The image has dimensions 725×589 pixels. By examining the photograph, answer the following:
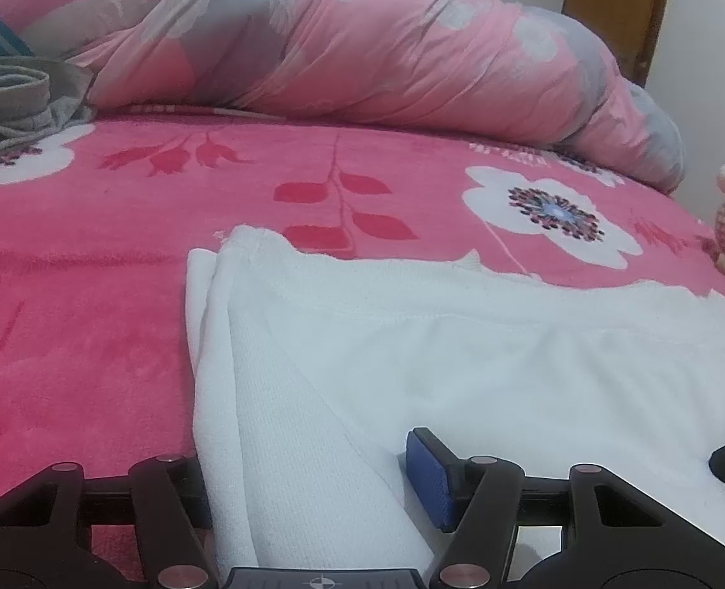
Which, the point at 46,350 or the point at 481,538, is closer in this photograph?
the point at 481,538

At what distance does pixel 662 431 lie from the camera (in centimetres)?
18.8

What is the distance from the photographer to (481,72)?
0.589 meters

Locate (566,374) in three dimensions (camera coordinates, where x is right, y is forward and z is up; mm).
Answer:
(95, 206, -36)

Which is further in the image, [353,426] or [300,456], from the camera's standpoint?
[353,426]

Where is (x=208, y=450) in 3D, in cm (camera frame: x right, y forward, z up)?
(-4.0, 11.6, -4.1)

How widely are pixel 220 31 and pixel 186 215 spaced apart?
27.9cm

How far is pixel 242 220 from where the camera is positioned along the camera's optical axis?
30.9cm

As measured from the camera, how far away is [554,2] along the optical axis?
2230 millimetres

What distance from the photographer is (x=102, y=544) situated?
98 mm

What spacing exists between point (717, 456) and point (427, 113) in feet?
1.769

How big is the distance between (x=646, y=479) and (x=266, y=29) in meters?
0.526

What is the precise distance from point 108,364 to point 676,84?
2191 millimetres

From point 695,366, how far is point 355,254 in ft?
0.760

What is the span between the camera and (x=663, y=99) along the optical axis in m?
1.638

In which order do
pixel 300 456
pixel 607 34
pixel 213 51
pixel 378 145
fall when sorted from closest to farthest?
pixel 300 456 < pixel 213 51 < pixel 378 145 < pixel 607 34

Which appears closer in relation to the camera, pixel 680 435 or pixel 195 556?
pixel 195 556

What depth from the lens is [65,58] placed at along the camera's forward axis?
422mm

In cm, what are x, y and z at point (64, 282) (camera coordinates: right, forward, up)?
(-14.5, 20.1, 0.8)

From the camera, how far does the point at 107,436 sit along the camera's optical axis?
13.6cm

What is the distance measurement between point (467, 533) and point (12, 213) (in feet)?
1.060

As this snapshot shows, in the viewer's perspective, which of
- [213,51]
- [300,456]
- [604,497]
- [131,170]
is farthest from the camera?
[213,51]

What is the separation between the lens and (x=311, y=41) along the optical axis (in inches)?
19.42
